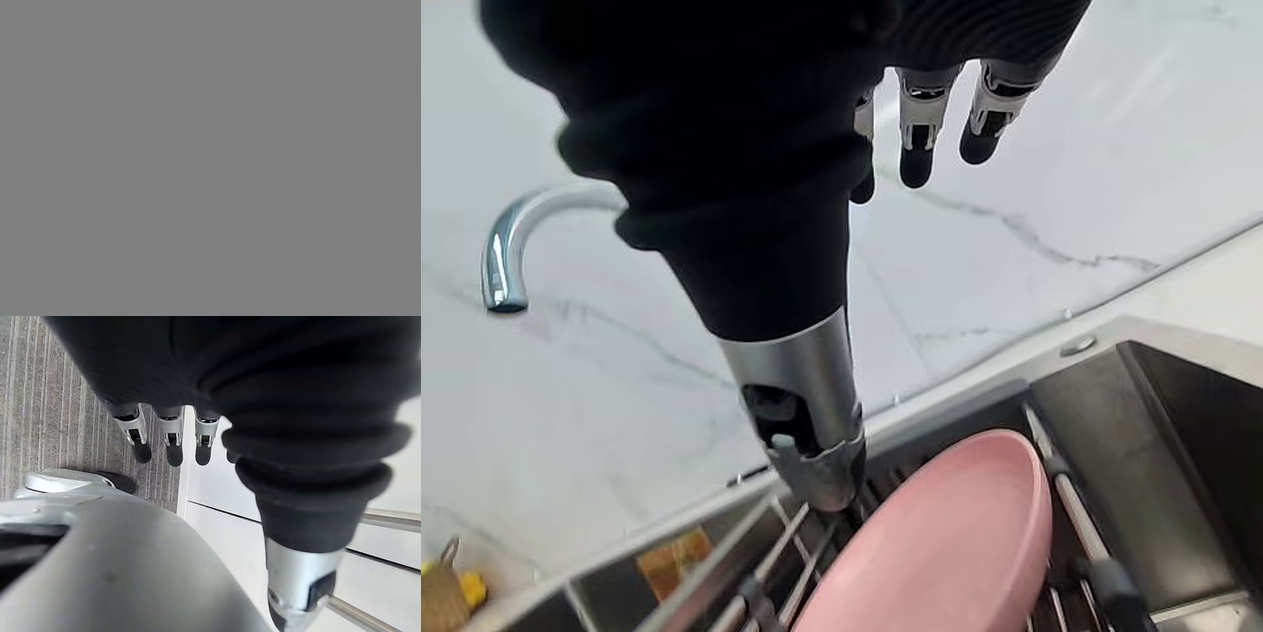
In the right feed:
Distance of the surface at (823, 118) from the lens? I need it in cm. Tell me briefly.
Relative to the camera, the surface at (823, 118) sits at a depth of 4.7 centimetres.
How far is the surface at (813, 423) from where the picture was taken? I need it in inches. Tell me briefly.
Seen from the camera, the surface at (813, 423) lies at a depth of 2.9 inches.
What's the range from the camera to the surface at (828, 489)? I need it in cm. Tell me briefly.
The surface at (828, 489) is at a depth of 8.5 centimetres.
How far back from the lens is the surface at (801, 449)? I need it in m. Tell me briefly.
The surface at (801, 449) has a depth from the camera of 0.076 metres.
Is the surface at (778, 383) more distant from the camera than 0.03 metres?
Yes.
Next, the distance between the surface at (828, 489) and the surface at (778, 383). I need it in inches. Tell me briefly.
The distance from the surface at (828, 489) to the surface at (778, 383) is 1.3 inches.
